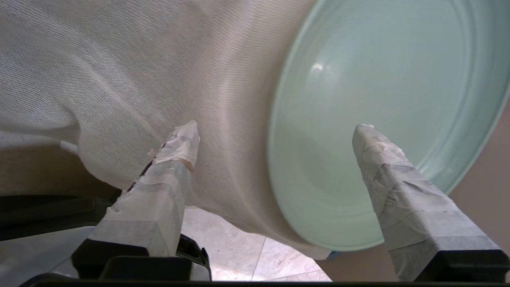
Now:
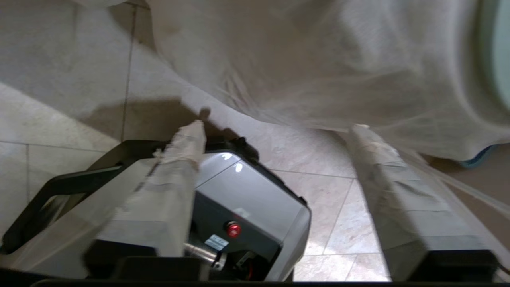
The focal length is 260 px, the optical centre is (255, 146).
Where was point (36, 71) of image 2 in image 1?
out of view
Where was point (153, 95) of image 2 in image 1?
[21, 141]
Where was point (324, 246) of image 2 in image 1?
[251, 275]
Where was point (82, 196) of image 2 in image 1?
out of view
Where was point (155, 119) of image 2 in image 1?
[28, 167]
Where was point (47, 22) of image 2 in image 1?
out of view
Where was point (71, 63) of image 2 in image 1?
out of view
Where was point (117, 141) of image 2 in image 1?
out of view
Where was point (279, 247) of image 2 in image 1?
out of view
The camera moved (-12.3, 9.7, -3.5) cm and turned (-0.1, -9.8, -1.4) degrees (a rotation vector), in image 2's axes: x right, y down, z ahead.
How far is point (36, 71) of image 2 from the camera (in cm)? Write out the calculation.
Match in image 1: out of view, so can't triangulate
Depth ≈ 50.9 cm
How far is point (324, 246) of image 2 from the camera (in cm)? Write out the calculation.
Match in image 1: (251, 275)
Lens distortion: small
Corrected for the turn = (251, 275) rotated by (0.1, 9.8, 1.4) degrees = (293, 276)
Disparity in x = 293 - 324 = -31 px
Pixels from centre = 293 - 255 = 38 px
Depth = (focal length * move right - pixels from centre * move ahead) / disparity = (260 * (-12.3) - 38 * (-3.5)) / (-31) = (-3198 - (-133)) / (-31) = -3065 / (-31) = 98.9 cm
